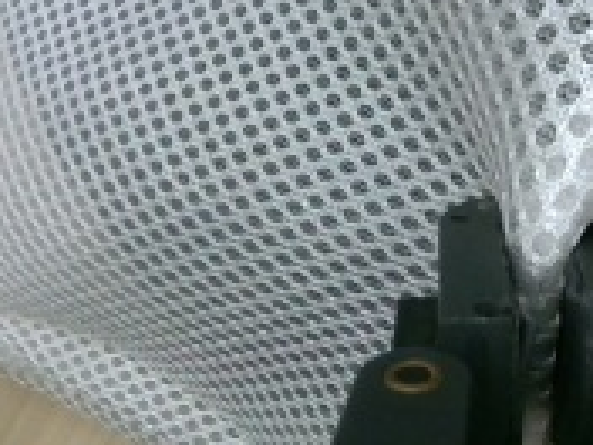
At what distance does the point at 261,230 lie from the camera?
0.162 meters

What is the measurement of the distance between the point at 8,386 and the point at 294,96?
0.157 metres

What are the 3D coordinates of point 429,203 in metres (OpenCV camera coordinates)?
(0.024, -0.003, 0.129)

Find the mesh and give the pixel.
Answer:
(257,106)

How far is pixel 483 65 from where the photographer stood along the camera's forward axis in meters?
0.103

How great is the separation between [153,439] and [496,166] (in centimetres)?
14.4

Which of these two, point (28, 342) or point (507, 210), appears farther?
point (28, 342)

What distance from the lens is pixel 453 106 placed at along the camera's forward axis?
119mm

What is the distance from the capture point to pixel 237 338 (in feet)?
0.591

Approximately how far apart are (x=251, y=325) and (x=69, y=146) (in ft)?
0.208

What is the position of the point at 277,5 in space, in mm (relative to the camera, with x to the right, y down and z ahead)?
(-3, -45, 156)

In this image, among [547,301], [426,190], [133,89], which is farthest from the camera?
[133,89]

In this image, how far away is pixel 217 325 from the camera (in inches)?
7.18

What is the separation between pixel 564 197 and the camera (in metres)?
0.087

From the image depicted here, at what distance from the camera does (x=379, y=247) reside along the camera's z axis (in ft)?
0.462

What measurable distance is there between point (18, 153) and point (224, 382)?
80mm

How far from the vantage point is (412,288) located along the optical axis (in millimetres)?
137

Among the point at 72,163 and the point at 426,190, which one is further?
the point at 72,163
